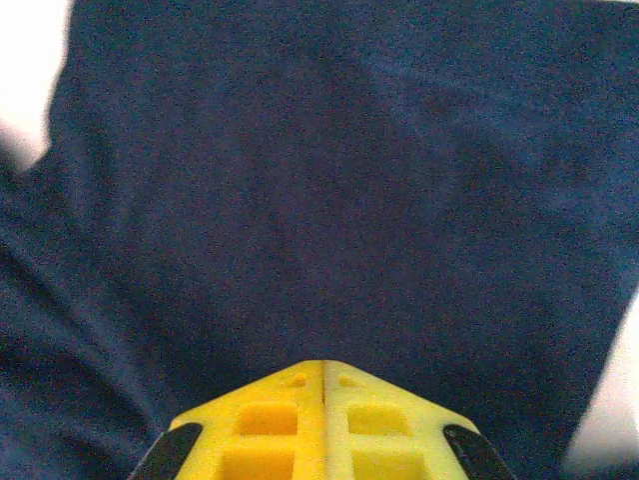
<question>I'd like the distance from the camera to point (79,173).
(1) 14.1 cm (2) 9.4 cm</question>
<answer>1</answer>
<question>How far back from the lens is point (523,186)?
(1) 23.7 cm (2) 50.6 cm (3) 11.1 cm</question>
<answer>3</answer>
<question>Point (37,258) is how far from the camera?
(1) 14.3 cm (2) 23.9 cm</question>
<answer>1</answer>
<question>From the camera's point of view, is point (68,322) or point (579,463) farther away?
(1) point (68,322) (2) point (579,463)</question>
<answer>1</answer>
